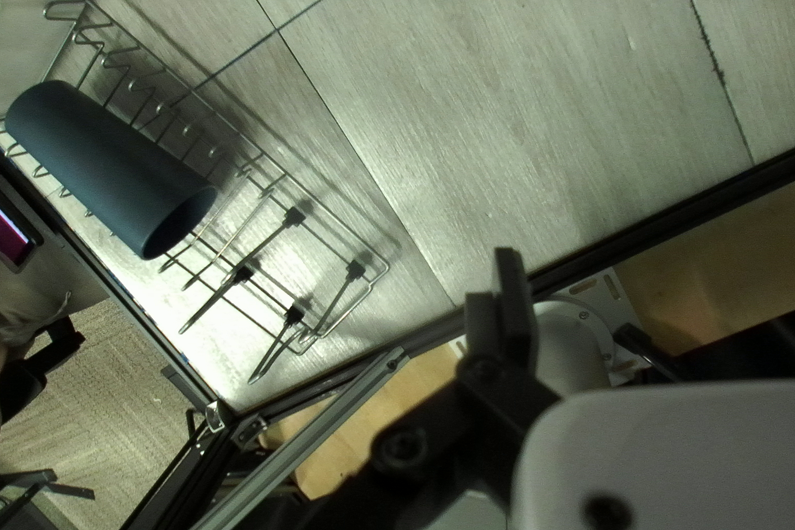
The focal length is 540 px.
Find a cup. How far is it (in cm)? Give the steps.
Location: (108, 168)
Edge pixels: (75, 196), (136, 130)
Size in pixels = sqrt((136 - 75)^2 + (196 - 130)^2) = 90 px
Physical size: about 7.2 cm
Distance from the camera = focal length * physical size / size in pixels = 540 * 7.2 / 90 = 43.2 cm
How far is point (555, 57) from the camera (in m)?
0.448
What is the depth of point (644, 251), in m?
0.510
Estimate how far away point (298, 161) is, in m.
0.505
